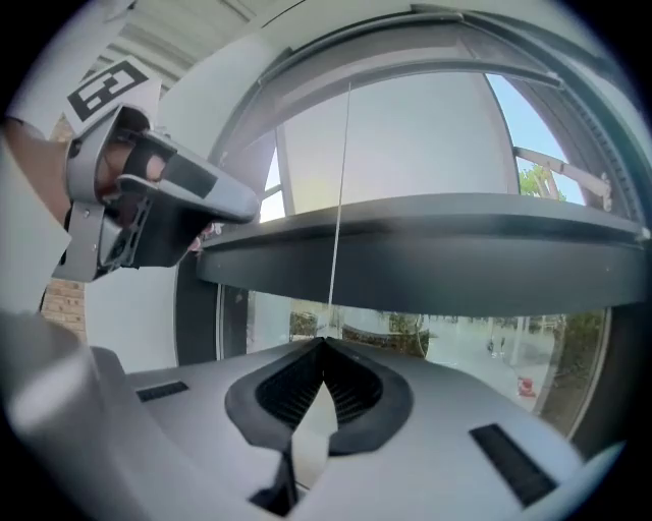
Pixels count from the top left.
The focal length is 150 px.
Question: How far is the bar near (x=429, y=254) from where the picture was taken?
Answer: 0.107 m

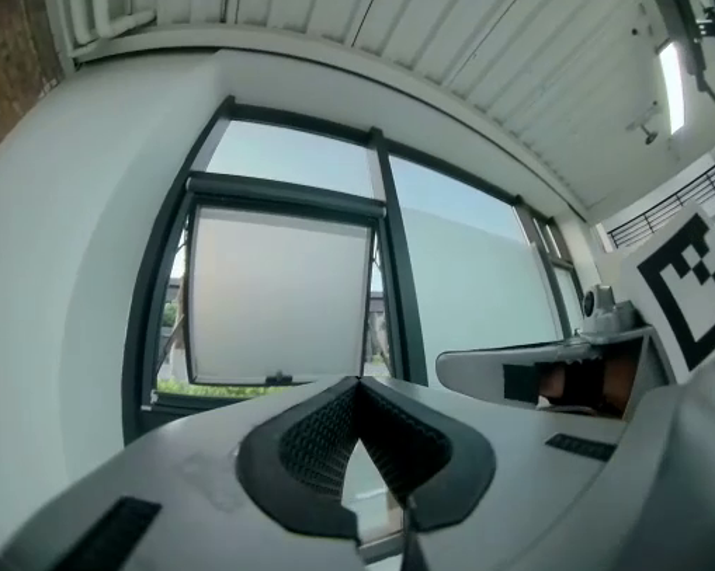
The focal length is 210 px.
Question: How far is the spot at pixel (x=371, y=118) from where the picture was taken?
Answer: 1.106 m

